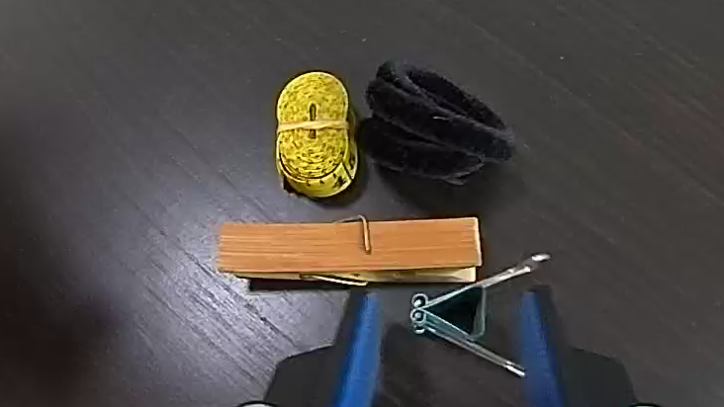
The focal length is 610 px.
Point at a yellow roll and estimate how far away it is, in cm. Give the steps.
Pixel: (316, 138)
Opposite edges: (276, 139), (354, 130)
Size in pixels = √((354 - 276)² + (139 - 130)²) = 79 px
Physical size ≈ 1.9 cm
Distance from the camera = focal length · physical size / size in pixels = 610 · 1.9 / 79 = 14.7 cm
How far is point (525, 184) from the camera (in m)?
0.155
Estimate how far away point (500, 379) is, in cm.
13.7
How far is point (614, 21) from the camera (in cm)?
17.6
